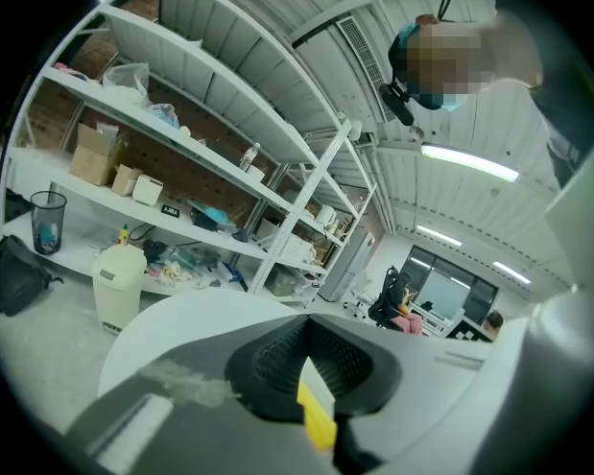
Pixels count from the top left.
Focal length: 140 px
- nearer to lens (the spot at pixel (377, 306) / the spot at pixel (340, 193)): spot at pixel (340, 193)
- the spot at pixel (302, 272) camera distance (meters): 1.65
- the spot at pixel (392, 236) camera range (meters): 4.57
- the spot at pixel (326, 299)/the spot at pixel (230, 149) farther from lens: spot at pixel (326, 299)
- measured distance the spot at pixel (392, 236) to the spot at pixel (205, 203) (meters): 5.40
- depth to the spot at pixel (205, 203) (meters): 1.21
